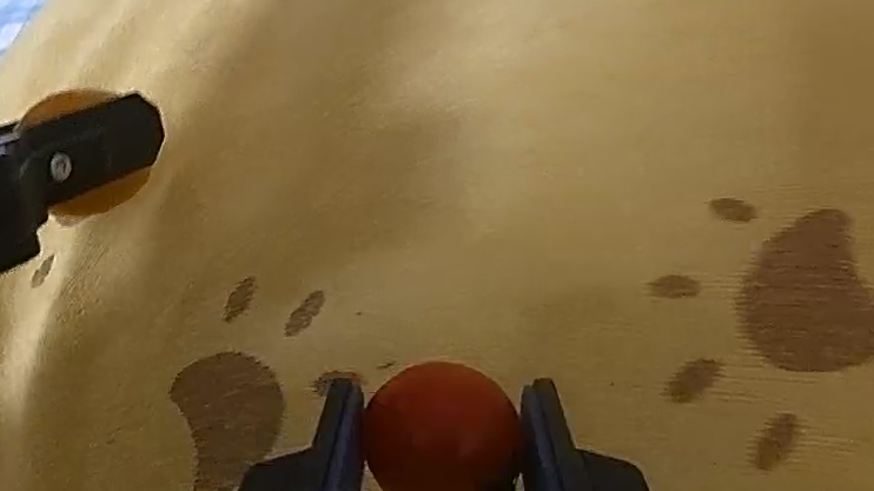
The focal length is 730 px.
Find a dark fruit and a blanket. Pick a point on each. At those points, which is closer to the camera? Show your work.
Dark fruit: at (441, 436), depth ≈ 11.0 cm
Blanket: at (754, 68), depth ≈ 19.8 cm
Comparison: 11.0 < 19.8
Closer: dark fruit
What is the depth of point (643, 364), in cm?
16.8
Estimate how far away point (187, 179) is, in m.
0.24
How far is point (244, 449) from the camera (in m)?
0.19
